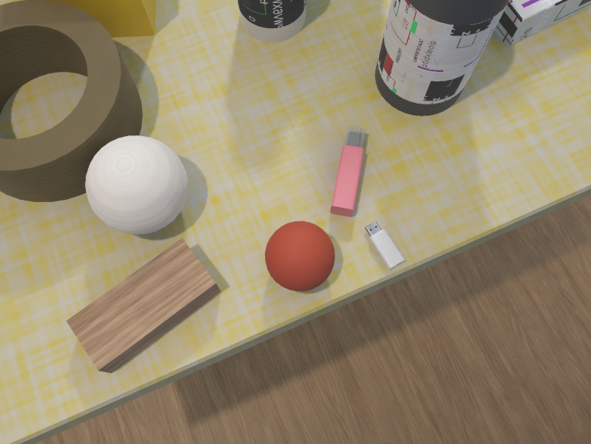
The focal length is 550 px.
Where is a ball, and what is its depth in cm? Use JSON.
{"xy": [300, 256], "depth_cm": 29.3}
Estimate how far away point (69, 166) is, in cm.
31.4
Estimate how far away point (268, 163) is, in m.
0.354
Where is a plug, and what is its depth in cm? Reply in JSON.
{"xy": [349, 172], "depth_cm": 33.6}
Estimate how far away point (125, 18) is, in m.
0.367
